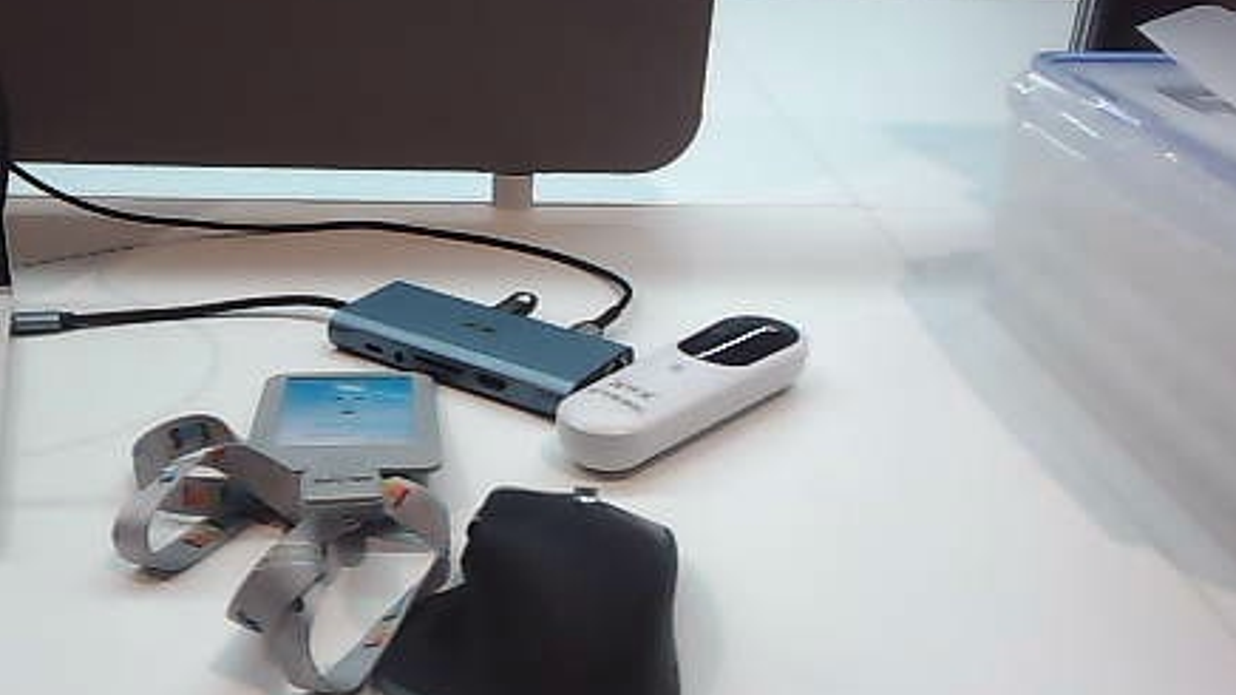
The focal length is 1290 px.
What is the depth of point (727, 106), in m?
0.94
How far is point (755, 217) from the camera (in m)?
0.72
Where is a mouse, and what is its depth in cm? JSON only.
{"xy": [537, 662], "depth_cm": 32.1}
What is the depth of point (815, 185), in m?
0.77
